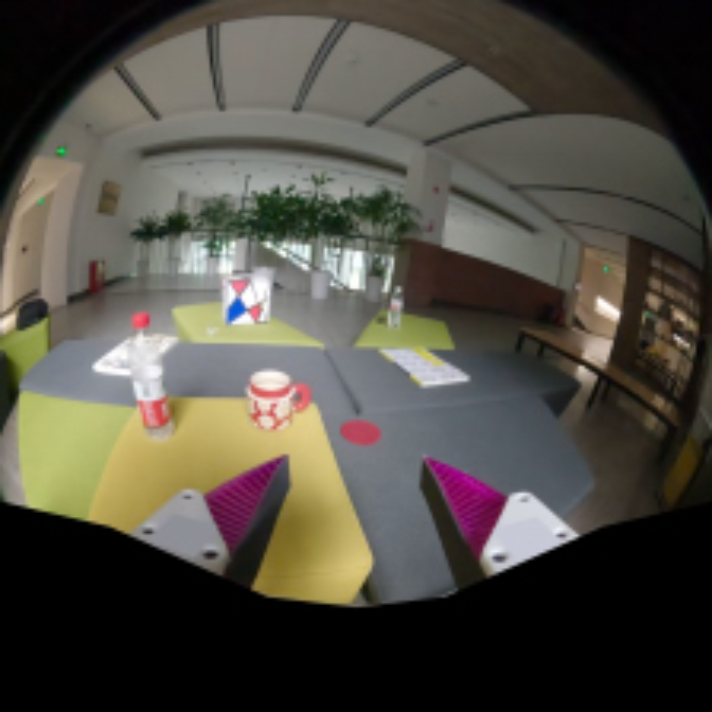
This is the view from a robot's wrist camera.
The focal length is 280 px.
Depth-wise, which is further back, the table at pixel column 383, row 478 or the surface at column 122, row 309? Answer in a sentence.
It's the surface at column 122, row 309.

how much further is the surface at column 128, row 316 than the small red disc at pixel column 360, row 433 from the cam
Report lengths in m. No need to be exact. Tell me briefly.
Around 2.0 m deeper.

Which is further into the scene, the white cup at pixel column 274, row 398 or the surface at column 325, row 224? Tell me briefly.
Looks like the surface at column 325, row 224.

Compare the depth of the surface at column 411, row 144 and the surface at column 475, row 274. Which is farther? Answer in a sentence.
I think the surface at column 475, row 274.

